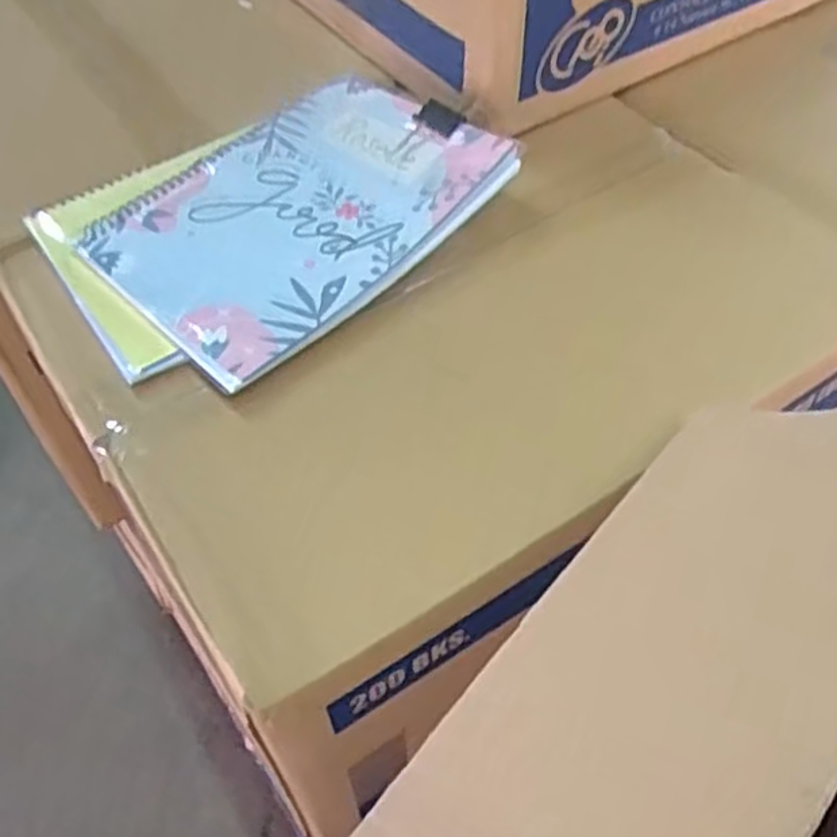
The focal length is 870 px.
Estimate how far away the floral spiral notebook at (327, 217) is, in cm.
49.7
